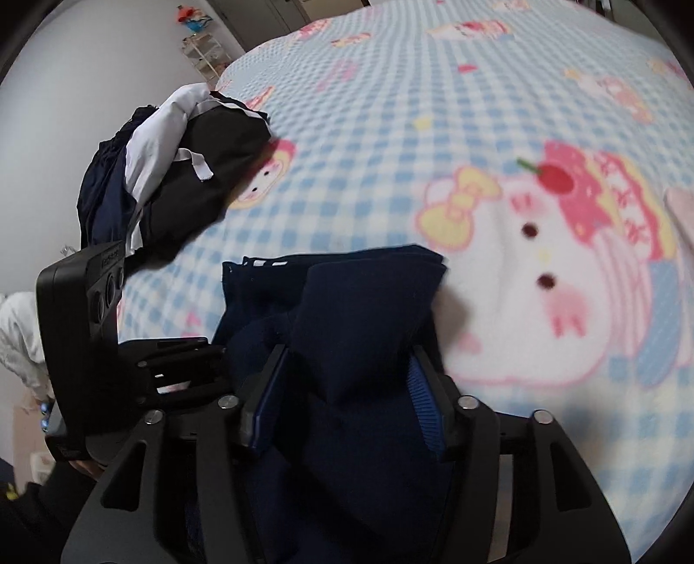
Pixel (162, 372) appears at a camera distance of thirteen centimetres.
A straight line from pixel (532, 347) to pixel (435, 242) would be nine centimetres long.
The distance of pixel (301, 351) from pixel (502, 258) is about twelve centimetres.
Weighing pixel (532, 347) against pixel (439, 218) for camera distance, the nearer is pixel (532, 347).
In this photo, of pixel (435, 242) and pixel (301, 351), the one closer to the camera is pixel (301, 351).
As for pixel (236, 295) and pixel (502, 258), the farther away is pixel (236, 295).
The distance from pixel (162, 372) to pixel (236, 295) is eight centimetres.
